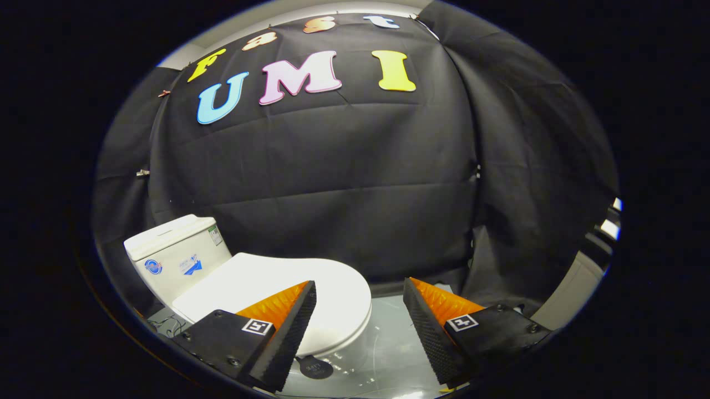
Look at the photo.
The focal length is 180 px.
Find the real distance, not the image one, between the spot at (258, 97) and the spot at (425, 244). Round it. Reply in plain English.
The segment joining the spot at (258, 97) and the spot at (425, 244) has a length of 108 cm.
I'd like the distance from the camera to the spot at (409, 107). Round it. Reply in plain English.
The scene depth at the spot at (409, 107) is 59 cm.
What's the camera depth reading for the spot at (425, 244)? Round it. Reply in plain English.
Looking through the camera, the spot at (425, 244) is about 79 cm away.
From where the camera stands, is the spot at (498, 195) or the spot at (211, 226) closer? Reply in plain English.
Between the spot at (498, 195) and the spot at (211, 226), the one that comes first in depth is the spot at (211, 226).
Tell me the distance from the viewpoint to the spot at (409, 238). Round it. Reply in plain English.
The distance from the camera to the spot at (409, 238) is 77 cm.
How far are the spot at (211, 226) and the spot at (409, 238) from each other? Round it. Reply in plain English.
The direct distance between the spot at (211, 226) and the spot at (409, 238) works out to 79 cm.
